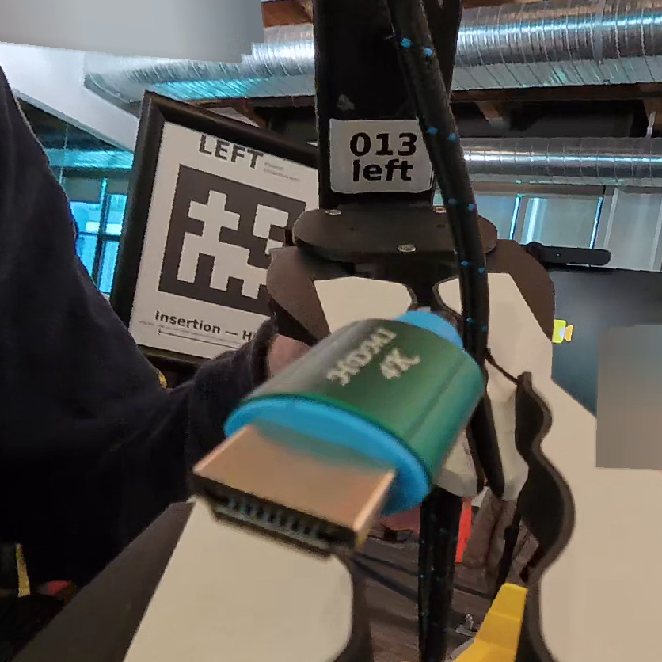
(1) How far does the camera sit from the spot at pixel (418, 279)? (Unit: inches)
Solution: about 8.6 in
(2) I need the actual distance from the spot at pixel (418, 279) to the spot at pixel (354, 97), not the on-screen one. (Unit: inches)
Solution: about 2.5 in
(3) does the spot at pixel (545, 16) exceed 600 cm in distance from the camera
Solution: nope
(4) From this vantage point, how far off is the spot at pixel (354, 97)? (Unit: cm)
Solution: about 22.9 cm
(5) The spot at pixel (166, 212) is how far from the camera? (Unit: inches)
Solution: about 33.0 in
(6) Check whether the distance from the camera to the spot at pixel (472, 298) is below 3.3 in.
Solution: nope
